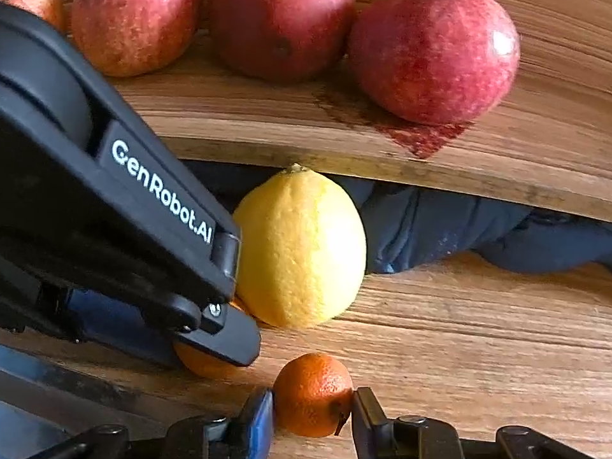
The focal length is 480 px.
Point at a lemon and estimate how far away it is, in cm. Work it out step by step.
Pixel: (305, 244)
Endpoints: (297, 165), (303, 327)
Span in pixels = √((303 - 297)² + (327 - 165)²) = 162 px
True span ≈ 6.1 cm
Distance = focal length · true span / span in pixels = 480 · 6.1 / 162 = 18.1 cm
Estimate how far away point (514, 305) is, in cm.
21.7
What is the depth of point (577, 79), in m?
0.221
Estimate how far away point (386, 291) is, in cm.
21.8
